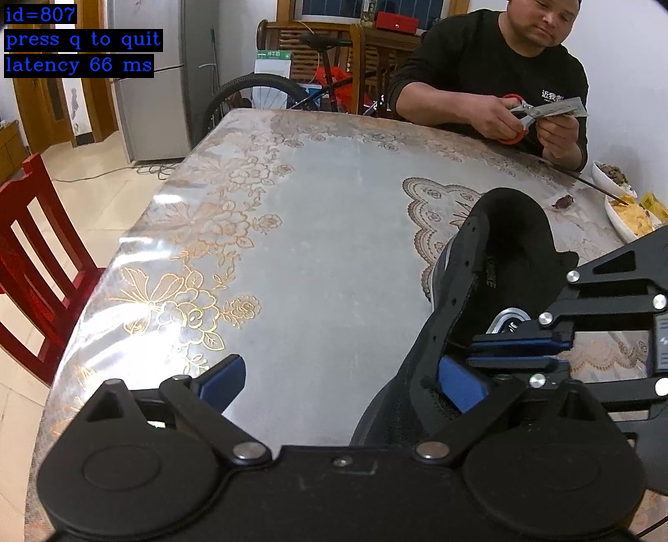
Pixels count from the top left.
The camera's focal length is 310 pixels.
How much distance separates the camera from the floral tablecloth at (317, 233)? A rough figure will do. 13 inches
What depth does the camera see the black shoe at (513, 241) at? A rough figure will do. 10 inches
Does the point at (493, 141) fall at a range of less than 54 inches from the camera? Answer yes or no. yes
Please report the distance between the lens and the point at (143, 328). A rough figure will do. 9 inches
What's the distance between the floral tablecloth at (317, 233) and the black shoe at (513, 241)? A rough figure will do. 8 inches
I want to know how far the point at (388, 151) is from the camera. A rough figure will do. 18 inches
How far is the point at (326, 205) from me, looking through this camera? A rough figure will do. 14 inches
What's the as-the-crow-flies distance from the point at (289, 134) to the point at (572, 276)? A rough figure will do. 19 inches
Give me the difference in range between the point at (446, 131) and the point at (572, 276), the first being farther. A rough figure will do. 18 inches
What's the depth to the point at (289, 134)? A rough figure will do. 19 inches
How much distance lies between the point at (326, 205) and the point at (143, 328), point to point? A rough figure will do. 9 inches
